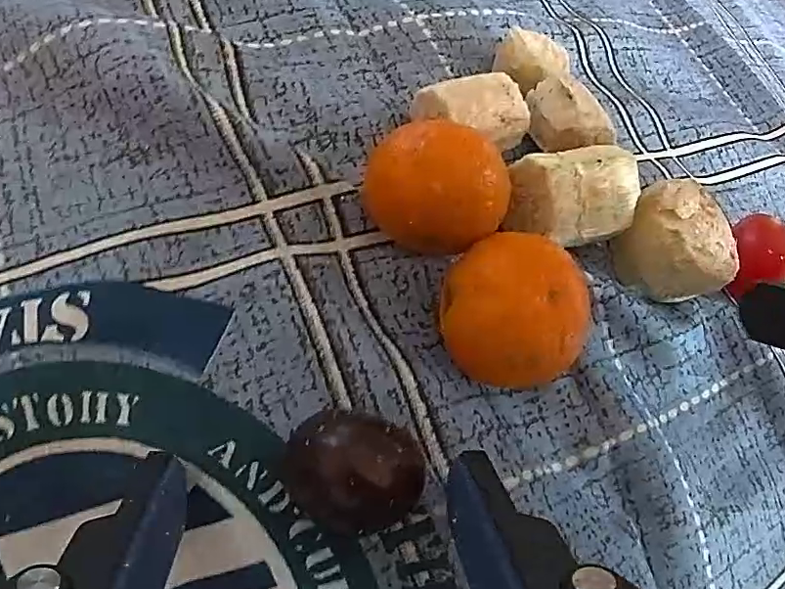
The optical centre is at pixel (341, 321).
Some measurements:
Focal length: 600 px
### Measured from the camera, what are the coordinates of the dark plum along x right, y down, z forward? Please use centimeters.
[0.8, 3.1, 11.2]

